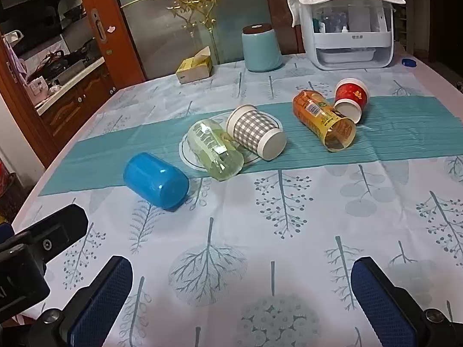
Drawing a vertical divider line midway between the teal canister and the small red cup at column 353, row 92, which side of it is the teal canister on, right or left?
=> left
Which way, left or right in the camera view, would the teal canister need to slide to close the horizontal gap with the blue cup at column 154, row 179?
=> left
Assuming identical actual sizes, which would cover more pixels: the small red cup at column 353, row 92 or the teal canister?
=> the small red cup
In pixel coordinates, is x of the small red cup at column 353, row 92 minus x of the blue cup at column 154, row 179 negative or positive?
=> positive
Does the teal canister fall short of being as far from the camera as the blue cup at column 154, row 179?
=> no
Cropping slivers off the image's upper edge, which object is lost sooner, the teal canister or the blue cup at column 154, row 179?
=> the teal canister
